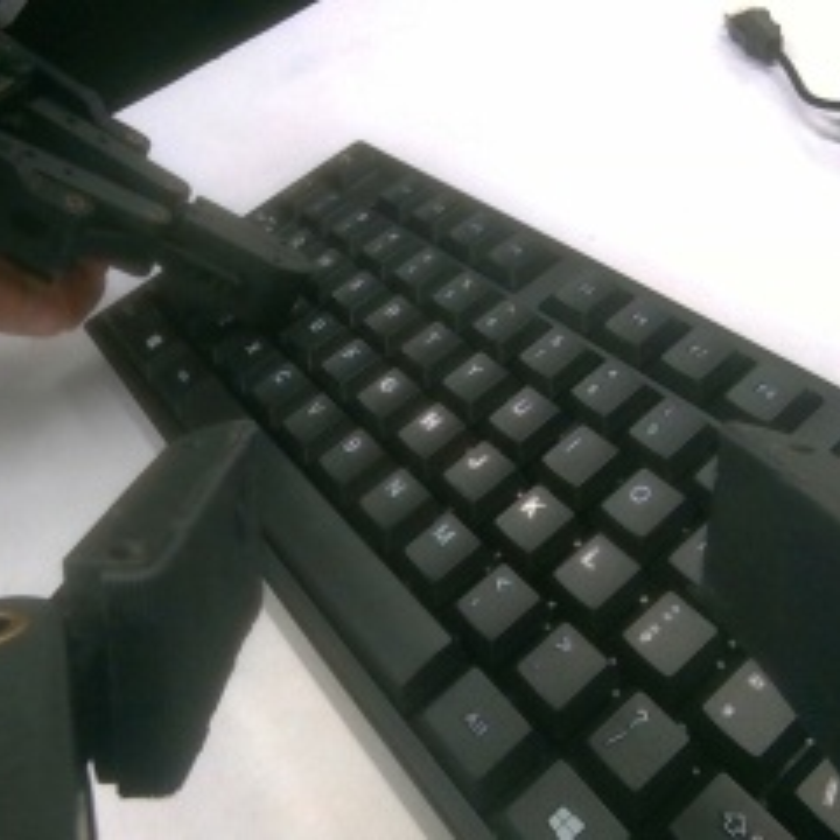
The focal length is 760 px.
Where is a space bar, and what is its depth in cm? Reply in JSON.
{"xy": [386, 628], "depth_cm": 16.3}
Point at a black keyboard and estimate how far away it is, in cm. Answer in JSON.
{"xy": [491, 393], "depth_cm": 19.7}
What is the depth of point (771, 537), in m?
0.085
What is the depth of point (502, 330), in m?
0.209
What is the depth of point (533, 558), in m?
0.164
